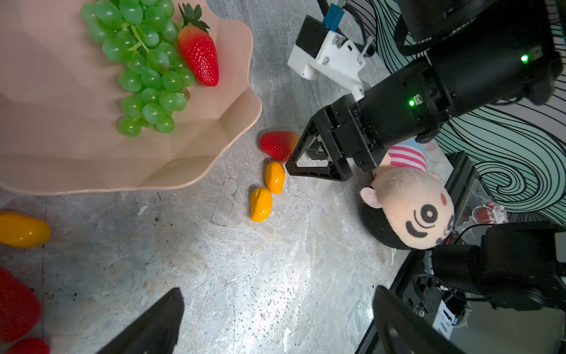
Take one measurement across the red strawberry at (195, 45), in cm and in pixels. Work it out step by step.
Physical span: about 3.5 cm
Edge pixels: (180, 50), (212, 40)
Span in the image = sqrt((212 - 180)^2 + (50 - 40)^2) = 34 px
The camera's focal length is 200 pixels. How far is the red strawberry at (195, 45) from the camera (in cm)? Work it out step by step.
Depth = focal length * physical span / span in the image = 200 * 3.5 / 34 = 20.6 cm
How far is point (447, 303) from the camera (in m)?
0.336
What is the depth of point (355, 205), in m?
0.313
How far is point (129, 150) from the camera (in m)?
0.193
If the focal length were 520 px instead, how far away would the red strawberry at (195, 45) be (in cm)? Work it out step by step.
Depth = focal length * physical span / span in the image = 520 * 3.5 / 34 = 53.5 cm
